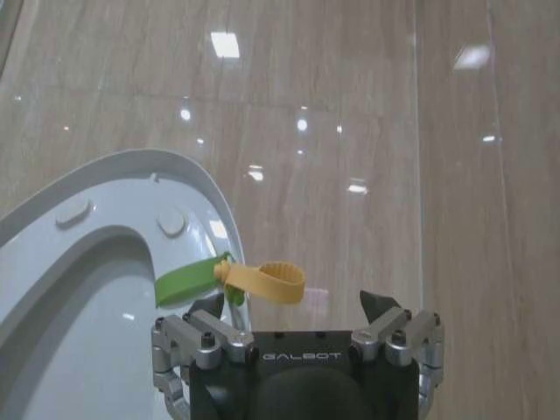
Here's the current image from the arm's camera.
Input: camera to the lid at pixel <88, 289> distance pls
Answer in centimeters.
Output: 36.2
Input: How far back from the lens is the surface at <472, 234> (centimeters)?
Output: 43.5
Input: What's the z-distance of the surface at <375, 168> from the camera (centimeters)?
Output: 66.4
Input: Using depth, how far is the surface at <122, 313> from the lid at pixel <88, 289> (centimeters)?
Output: 5.3
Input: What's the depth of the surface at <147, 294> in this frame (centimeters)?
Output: 36.0
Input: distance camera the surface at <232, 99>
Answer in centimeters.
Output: 71.6
